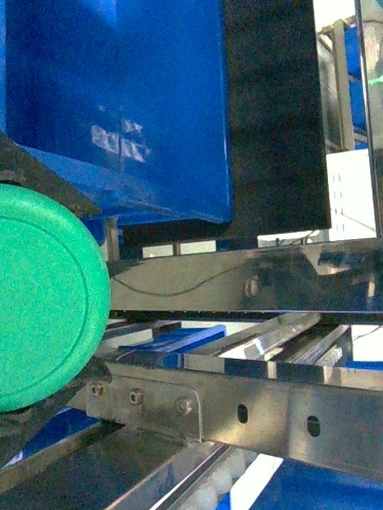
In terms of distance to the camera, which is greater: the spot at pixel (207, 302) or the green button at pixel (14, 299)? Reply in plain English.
Of the spot at pixel (207, 302) and the green button at pixel (14, 299), the more distant from the viewpoint is the spot at pixel (207, 302).

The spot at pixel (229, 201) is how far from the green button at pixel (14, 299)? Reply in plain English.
As the crow flies, the green button at pixel (14, 299) to the spot at pixel (229, 201) is 0.440 m.

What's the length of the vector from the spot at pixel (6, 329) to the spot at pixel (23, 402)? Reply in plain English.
The spot at pixel (6, 329) and the spot at pixel (23, 402) are 0.013 m apart.

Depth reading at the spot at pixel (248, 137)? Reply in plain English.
The spot at pixel (248, 137) is at a depth of 0.507 m.

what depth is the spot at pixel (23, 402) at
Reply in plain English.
The distance from the camera to the spot at pixel (23, 402) is 0.071 m.

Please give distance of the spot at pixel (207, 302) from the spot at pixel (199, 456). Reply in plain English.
Measured point to point, the spot at pixel (207, 302) and the spot at pixel (199, 456) are 0.140 m apart.

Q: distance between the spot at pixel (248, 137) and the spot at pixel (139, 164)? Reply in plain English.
The Euclidean distance from the spot at pixel (248, 137) to the spot at pixel (139, 164) measures 0.151 m.

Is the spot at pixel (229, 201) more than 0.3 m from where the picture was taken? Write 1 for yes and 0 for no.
1

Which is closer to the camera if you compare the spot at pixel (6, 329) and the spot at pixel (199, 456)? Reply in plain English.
Of the two, the spot at pixel (6, 329) and the spot at pixel (199, 456), the one nearest the camera is the spot at pixel (6, 329).

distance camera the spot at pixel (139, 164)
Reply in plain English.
The range from the camera to the spot at pixel (139, 164) is 0.563 m.

